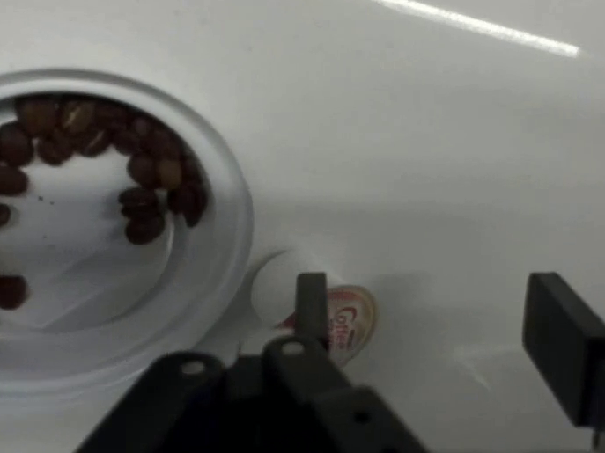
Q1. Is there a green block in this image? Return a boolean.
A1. False

Q2. depth from camera for the capsule at (355, 319)
Roughly is fine.
A2. Around 19 cm.

Q3. What's the camera's distance to the spot at pixel (210, 395)? Roughly is fine.
A3. Close to 11 cm.

